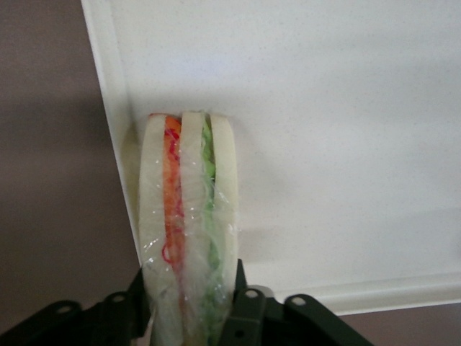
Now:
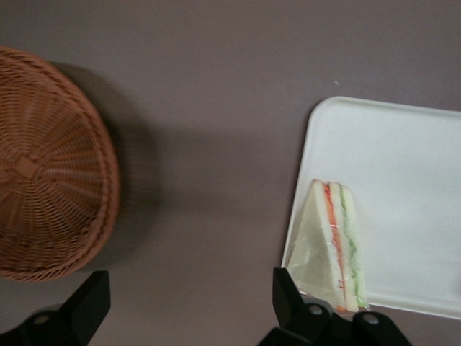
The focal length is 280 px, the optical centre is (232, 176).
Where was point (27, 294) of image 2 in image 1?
out of view
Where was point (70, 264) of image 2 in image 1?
out of view
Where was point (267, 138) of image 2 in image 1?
[14, 45]
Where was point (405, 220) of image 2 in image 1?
[351, 155]
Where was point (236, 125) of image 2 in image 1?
out of view
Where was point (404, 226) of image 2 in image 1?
[350, 166]
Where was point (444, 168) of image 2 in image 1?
[405, 27]
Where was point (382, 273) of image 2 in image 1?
[331, 257]
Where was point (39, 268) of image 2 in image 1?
out of view
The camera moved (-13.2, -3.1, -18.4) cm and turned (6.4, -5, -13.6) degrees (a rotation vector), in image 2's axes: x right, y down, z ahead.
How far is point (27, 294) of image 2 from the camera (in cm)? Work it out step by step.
Same point in image 1: out of view, so can't triangulate
Estimated depth ≈ 43.7 cm
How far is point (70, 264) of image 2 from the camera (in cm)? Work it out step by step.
Same point in image 1: out of view, so can't triangulate
Estimated depth ≈ 36.0 cm
